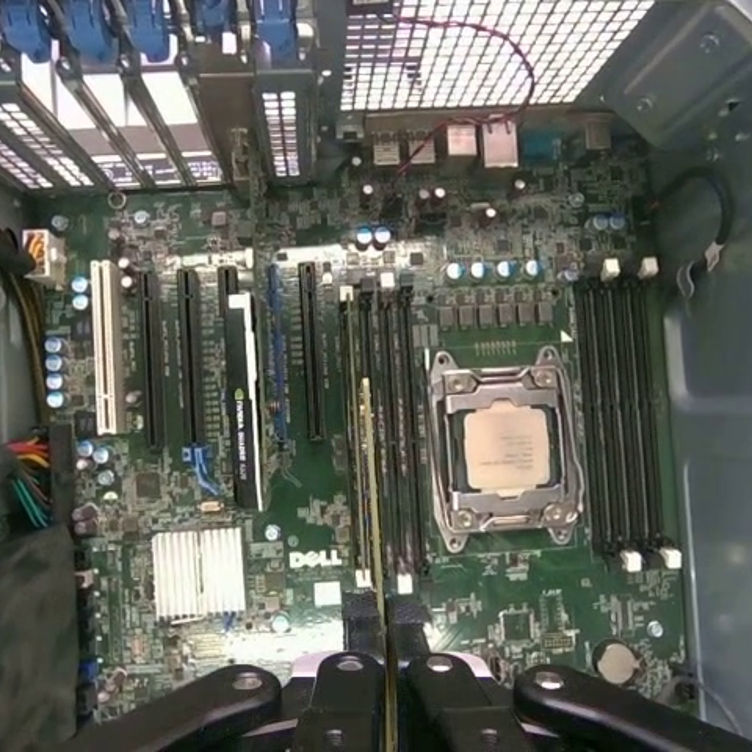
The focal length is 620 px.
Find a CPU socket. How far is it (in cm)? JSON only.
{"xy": [500, 447], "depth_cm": 31.5}
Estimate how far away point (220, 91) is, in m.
0.22
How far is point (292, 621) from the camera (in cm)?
31.4
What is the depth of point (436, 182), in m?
0.33
